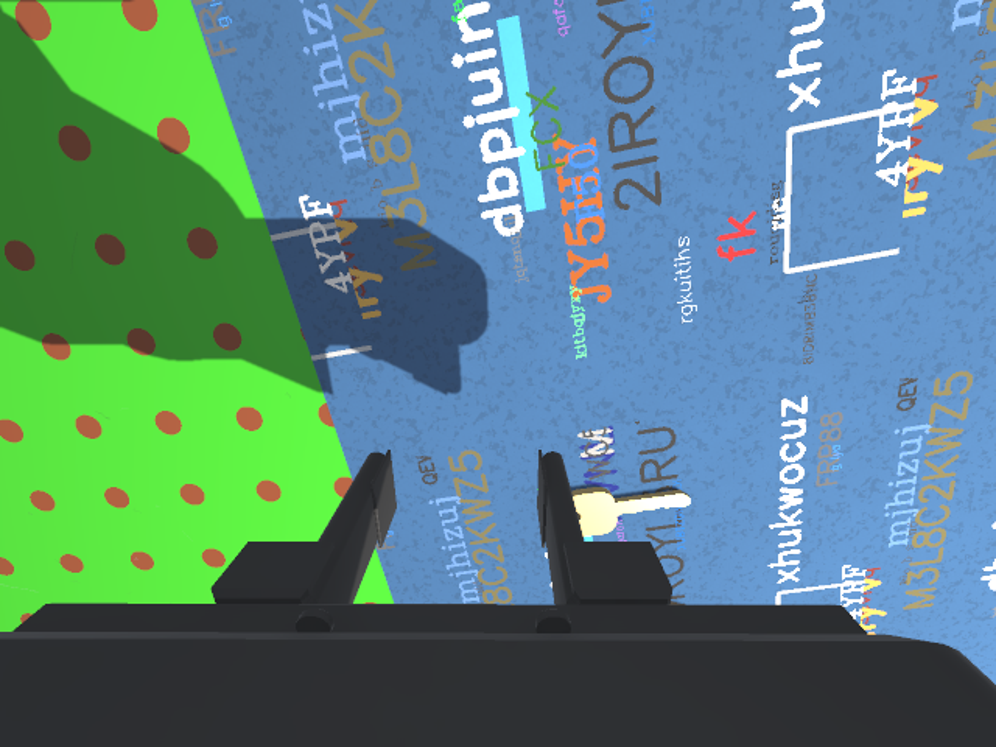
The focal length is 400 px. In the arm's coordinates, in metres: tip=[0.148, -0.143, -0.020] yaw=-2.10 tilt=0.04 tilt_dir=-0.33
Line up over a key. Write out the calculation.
Key: pixel (609, 508)
Spot straight below the gripper: (476, 416)
Error right in the image ≈ 0.050 m
Error up in the image ≈ -0.037 m
Image right, in the arm's axes = (cos(yaw), sin(yaw)) = (cos(-2.10), sin(-2.10)) = (-0.505, -0.863)
Image up, in the arm's axes = (-sin(yaw), cos(yaw)) = (0.863, -0.505)
Move = error right * image right + error up * image up = 0.050 * (-0.505, -0.863) + (-0.037) * (0.863, -0.505) = (-0.057, -0.024) m
Target = tip + move = (0.148, -0.143) + (-0.057, -0.024) = (0.091, -0.167) m
Distance to move = sqrt((-0.057)^2 + (-0.024)^2) = 0.062 m
Lined up to begin with (within 0.02 m)? 0.062 >= 0.02, so no
